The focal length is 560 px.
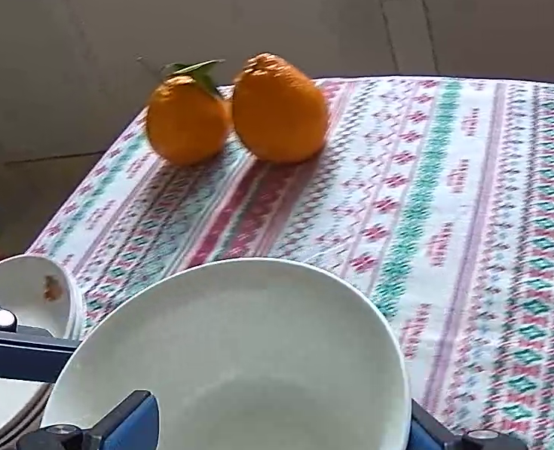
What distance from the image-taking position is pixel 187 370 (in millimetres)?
166

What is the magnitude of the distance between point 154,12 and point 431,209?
1.012m

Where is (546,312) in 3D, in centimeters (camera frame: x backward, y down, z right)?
(-30.1, 4.9, 15.8)

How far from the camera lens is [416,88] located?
0.509 meters

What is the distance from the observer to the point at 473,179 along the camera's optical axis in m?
0.400

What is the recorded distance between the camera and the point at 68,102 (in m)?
1.507

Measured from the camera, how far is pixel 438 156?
1.418ft

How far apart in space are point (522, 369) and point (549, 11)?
33.83 inches

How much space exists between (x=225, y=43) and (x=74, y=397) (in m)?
1.151

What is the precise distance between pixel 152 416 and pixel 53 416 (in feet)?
0.130

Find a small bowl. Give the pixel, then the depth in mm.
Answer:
[44,287], 412 mm

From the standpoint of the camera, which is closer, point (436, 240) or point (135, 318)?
point (135, 318)

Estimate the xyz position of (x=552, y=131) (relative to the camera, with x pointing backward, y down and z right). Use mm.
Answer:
(-416, -80, 223)

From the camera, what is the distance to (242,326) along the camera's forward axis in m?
0.167

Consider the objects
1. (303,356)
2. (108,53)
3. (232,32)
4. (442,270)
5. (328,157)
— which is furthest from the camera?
(108,53)

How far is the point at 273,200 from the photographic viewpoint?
0.450 meters

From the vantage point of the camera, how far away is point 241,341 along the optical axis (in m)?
0.166
